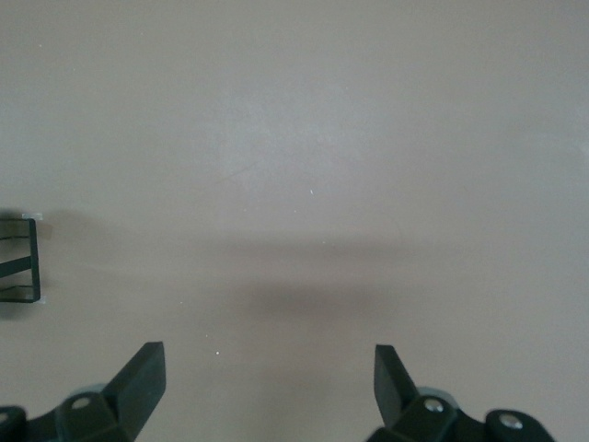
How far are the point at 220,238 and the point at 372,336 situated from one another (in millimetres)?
288

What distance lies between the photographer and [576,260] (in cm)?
55.6

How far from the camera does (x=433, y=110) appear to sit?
0.529 meters

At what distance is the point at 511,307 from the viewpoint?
0.565m

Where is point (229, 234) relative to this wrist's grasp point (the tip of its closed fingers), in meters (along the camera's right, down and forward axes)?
(-0.093, -0.041, 0.387)

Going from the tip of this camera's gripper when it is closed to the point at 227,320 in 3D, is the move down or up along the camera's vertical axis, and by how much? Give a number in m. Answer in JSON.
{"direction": "down", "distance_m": 0.097}

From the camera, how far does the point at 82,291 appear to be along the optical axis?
562mm

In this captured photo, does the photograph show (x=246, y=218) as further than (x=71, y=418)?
Yes

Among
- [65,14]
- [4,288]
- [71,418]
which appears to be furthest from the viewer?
[4,288]

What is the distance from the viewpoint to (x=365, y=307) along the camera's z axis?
56.5 cm

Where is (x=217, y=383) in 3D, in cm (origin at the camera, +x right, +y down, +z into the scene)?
(-13.0, 26.4, 58.1)

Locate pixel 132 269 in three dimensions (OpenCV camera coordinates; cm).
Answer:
(-25.9, 7.4, 55.8)

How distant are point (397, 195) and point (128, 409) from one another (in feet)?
1.593

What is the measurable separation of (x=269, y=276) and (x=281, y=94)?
0.909 ft

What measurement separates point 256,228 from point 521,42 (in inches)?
18.87

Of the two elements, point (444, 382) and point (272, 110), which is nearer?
point (272, 110)

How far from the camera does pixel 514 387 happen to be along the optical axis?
1.907ft

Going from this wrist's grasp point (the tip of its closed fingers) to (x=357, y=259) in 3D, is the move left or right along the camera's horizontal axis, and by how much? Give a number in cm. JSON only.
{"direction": "right", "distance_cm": 10.5}

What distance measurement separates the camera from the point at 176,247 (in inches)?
21.79

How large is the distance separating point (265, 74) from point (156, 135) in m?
0.187

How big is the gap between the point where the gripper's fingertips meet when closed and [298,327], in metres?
0.420

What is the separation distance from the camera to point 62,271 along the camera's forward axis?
0.558 m

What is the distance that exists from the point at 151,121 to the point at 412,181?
404 mm

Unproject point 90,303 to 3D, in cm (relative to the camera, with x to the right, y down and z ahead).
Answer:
(-32.9, 12.9, 56.4)

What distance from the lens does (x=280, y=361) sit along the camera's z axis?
57.6 centimetres

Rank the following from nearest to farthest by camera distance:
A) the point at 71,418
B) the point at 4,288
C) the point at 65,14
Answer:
the point at 71,418, the point at 65,14, the point at 4,288
